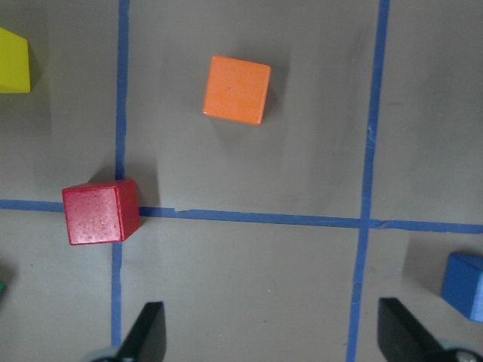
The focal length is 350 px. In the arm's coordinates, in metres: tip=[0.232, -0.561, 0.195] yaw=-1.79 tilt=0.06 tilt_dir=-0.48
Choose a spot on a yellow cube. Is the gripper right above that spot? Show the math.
Yellow cube: at (13, 48)
Spot straight below the gripper: (252, 227)
Error right in the picture ~ -0.205 m
Error up in the picture ~ 0.171 m
Picture right, in the arm's axes = (cos(yaw), sin(yaw)) = (cos(-1.79), sin(-1.79)) = (-0.217, -0.976)
Picture up, in the arm's axes = (-sin(yaw), cos(yaw)) = (0.976, -0.217)
Move = error right * picture right + error up * picture up = -0.205 * (-0.217, -0.976) + 0.171 * (0.976, -0.217) = (0.211, 0.163) m
Goal = tip + move = (0.232, -0.561) + (0.211, 0.163) = (0.443, -0.398) m
Length of the move = sqrt(0.211**2 + 0.163**2) = 0.267 m
Lined up (within 0.02 m)? 0.267 >= 0.02, so no
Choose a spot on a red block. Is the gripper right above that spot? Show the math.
Red block: at (101, 209)
Spot straight below the gripper: (252, 227)
Error right in the picture ~ -0.130 m
Error up in the picture ~ 0.030 m
Picture right, in the arm's axes = (cos(yaw), sin(yaw)) = (cos(-1.79), sin(-1.79)) = (-0.217, -0.976)
Picture up, in the arm's axes = (-sin(yaw), cos(yaw)) = (0.976, -0.217)
Move = error right * picture right + error up * picture up = -0.130 * (-0.217, -0.976) + 0.030 * (0.976, -0.217) = (0.057, 0.120) m
Goal = tip + move = (0.232, -0.561) + (0.057, 0.120) = (0.289, -0.441) m
Length of the move = sqrt(0.057**2 + 0.120**2) = 0.133 m
Lined up (within 0.02 m)? 0.133 >= 0.02, so no
